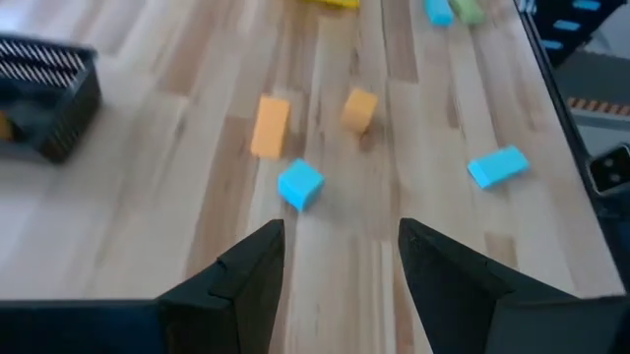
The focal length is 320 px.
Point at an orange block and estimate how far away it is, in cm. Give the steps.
Position in the image: (274, 108)
Edge pixels: (265, 156), (277, 98)
Apparent span = √((277 - 265)² + (156 - 98)²) = 59 px
Real span ≈ 5.7 cm
Distance = focal length · real span / apparent span = 320 · 5.7 / 59 = 30.9 cm
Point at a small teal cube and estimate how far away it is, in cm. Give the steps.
Position in the image: (300, 180)
Edge pixels: (285, 199), (315, 169)
Apparent span = √((315 - 285)² + (199 - 169)²) = 42 px
Real span ≈ 3.9 cm
Distance = focal length · real span / apparent span = 320 · 3.9 / 42 = 29.7 cm
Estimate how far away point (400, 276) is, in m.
0.281
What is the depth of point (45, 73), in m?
0.307
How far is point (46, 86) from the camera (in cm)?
31.6
